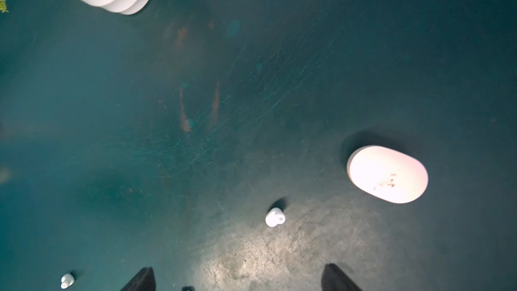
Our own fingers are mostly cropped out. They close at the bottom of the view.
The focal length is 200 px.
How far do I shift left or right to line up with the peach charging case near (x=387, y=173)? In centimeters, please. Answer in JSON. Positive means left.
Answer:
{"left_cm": -13.6}
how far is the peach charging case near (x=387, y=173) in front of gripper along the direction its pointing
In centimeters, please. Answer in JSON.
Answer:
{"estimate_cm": 8.8}
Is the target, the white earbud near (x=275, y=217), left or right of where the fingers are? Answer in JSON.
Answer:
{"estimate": "right"}
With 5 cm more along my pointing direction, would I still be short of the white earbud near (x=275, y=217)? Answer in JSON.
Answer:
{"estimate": true}
